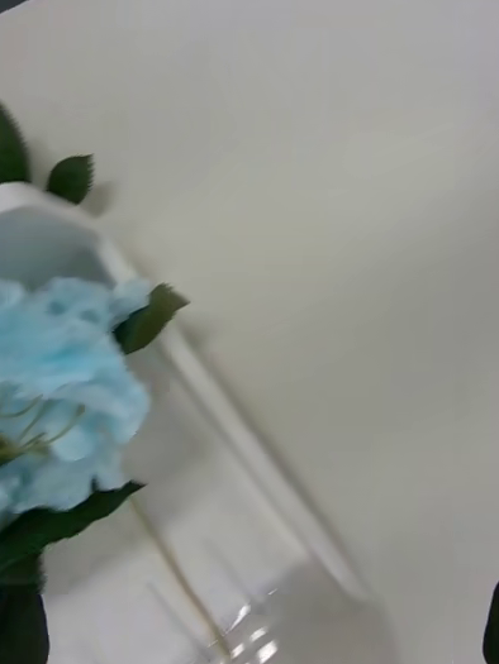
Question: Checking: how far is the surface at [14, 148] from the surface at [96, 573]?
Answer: 0.302m

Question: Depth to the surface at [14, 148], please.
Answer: 0.353m

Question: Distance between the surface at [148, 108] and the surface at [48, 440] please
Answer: 0.275m

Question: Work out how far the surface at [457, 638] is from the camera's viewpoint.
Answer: 0.392m

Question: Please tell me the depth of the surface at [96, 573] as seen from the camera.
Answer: 0.343m

